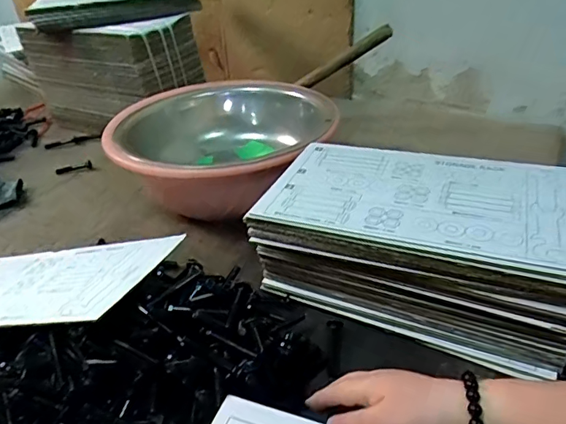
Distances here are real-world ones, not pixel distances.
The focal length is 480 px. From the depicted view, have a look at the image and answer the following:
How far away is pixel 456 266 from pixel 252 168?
0.30 m

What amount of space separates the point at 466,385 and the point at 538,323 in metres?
0.14

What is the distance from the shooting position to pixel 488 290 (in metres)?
0.45

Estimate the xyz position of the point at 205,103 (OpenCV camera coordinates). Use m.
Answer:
(-0.137, -0.191, 0.838)

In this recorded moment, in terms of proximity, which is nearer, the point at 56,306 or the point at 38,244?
the point at 56,306

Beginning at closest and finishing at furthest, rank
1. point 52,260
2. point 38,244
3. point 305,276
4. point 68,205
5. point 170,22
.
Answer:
point 305,276
point 52,260
point 38,244
point 68,205
point 170,22

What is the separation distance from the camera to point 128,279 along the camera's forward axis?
51.7 cm

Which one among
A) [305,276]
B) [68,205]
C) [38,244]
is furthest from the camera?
[68,205]

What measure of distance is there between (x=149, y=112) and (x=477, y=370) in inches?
24.25

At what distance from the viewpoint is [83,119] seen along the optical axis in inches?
42.94

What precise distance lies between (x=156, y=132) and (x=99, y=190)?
17.2cm

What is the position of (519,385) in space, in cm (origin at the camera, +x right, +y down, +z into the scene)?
(17.4, 12.8, 35.2)

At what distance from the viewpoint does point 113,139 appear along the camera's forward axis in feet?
2.41

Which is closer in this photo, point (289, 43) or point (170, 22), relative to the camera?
point (170, 22)

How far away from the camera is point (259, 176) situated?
0.66 m

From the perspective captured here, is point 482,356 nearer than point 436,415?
No

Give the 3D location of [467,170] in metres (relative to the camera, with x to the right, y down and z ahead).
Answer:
(0.221, -0.050, 0.571)

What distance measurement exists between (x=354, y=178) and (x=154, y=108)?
1.326 feet

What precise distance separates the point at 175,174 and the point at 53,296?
21.7 cm

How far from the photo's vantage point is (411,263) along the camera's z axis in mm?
466

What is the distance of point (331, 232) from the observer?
1.606 ft

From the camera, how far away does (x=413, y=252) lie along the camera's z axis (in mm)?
456

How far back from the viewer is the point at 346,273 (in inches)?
20.62
